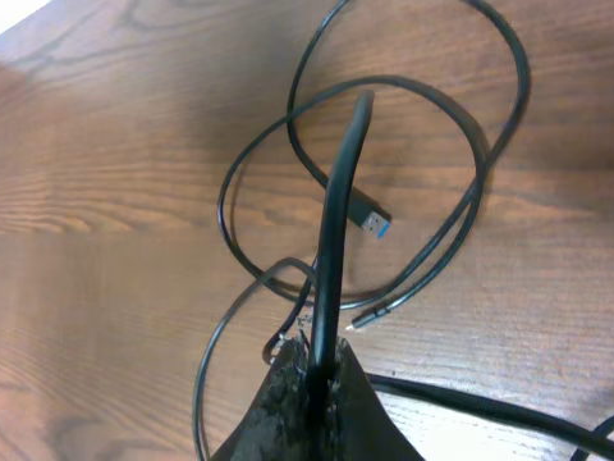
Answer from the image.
| farther-by the spot at pixel (82, 341) vs the blue insert at (380, 228) | 16 cm |
| the spot at pixel (568, 103) camera depth | 22 cm |
| the spot at pixel (479, 234) camera distance | 23 cm |
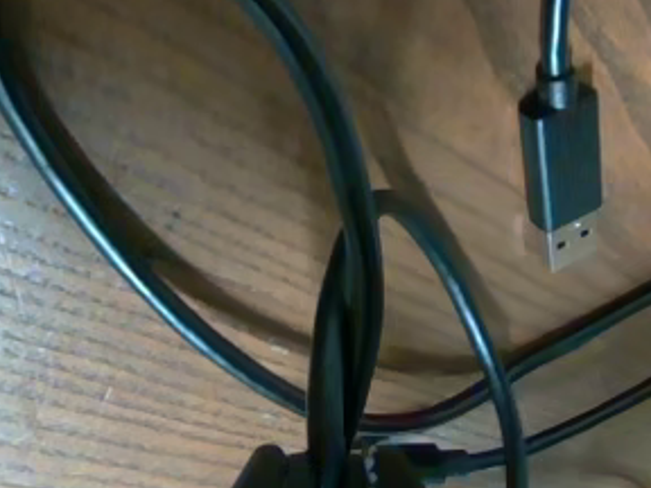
| the loose USB plug at (561, 181) camera depth | 14 cm |
| the spot at pixel (446, 315) camera distance | 16 cm |
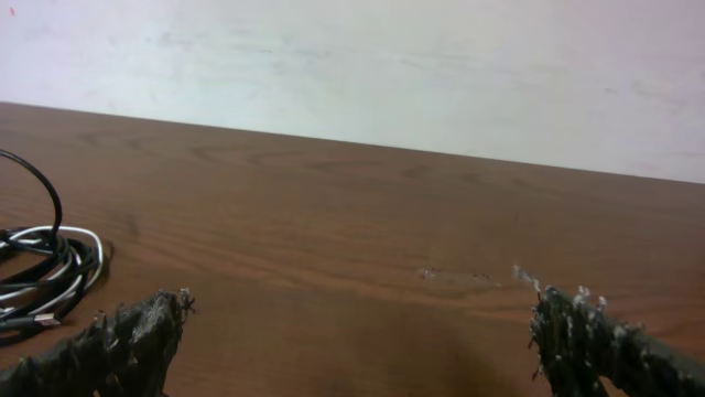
| the spot at pixel (552, 285) camera depth | 35 cm |
| the spot at pixel (517, 349) camera distance | 28 cm |
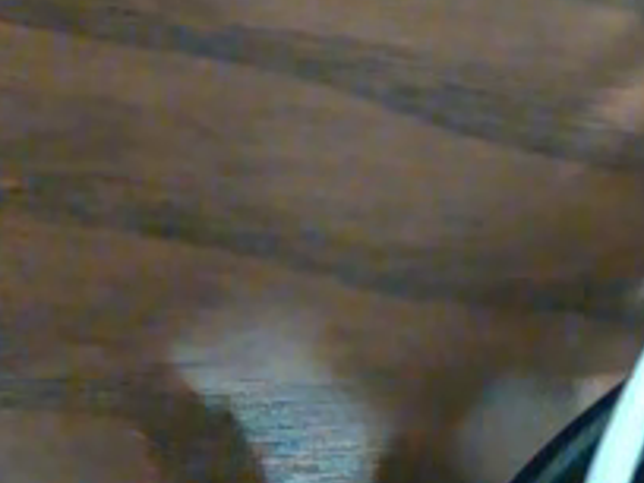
| the spot at pixel (531, 235) camera depth | 8 cm |
| the spot at pixel (99, 127) camera distance | 7 cm |
